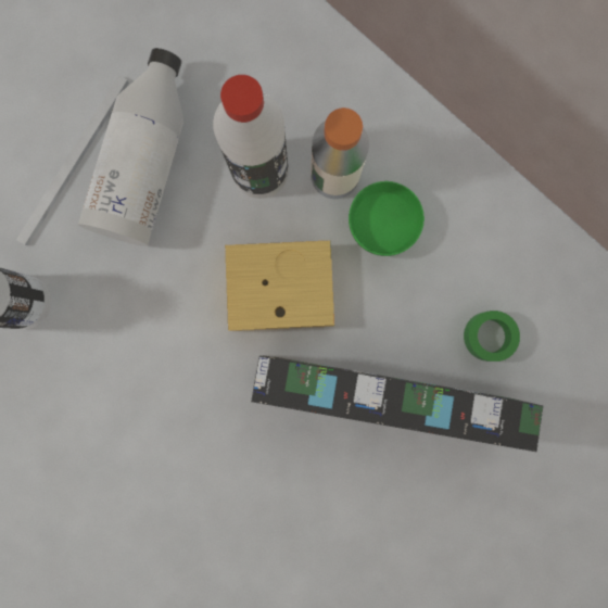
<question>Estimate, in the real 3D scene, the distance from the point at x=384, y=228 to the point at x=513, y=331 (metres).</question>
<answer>about 0.157 meters</answer>
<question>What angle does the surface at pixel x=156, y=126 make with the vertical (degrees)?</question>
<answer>about 53 degrees</answer>
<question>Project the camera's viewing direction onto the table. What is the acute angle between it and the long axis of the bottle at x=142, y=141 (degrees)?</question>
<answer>about 15 degrees</answer>
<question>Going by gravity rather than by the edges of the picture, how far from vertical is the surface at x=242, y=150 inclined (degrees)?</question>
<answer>about 24 degrees</answer>
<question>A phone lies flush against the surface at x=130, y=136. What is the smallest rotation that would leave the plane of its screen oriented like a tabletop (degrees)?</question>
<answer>about 2 degrees</answer>
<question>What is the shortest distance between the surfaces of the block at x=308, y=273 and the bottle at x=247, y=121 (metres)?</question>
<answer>about 0.050 meters</answer>
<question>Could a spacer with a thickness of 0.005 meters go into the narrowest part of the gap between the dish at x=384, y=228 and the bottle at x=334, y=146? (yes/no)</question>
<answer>yes</answer>
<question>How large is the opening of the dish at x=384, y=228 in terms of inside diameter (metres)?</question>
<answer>about 0.070 meters</answer>
